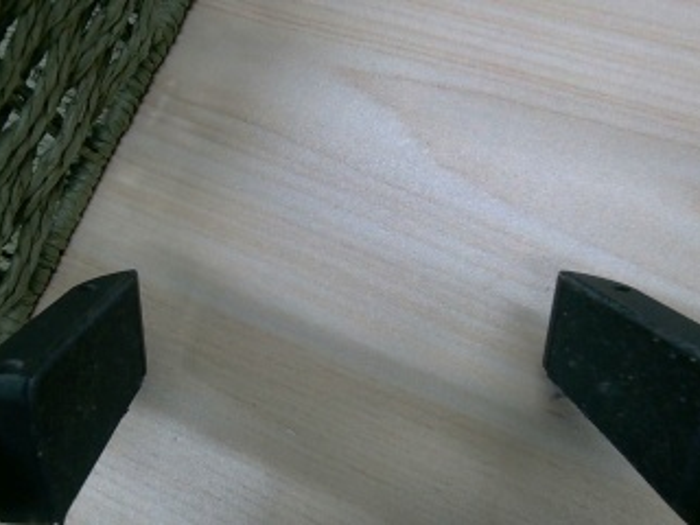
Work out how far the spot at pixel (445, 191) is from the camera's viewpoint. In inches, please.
4.9 inches
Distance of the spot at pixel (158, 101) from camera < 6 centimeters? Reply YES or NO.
NO
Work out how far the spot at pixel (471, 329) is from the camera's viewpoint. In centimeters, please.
11.9 centimeters
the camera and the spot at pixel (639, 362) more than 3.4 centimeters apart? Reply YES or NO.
YES
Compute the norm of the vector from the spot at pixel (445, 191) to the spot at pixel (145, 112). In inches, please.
3.4 inches
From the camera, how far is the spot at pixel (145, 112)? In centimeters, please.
13.2 centimeters
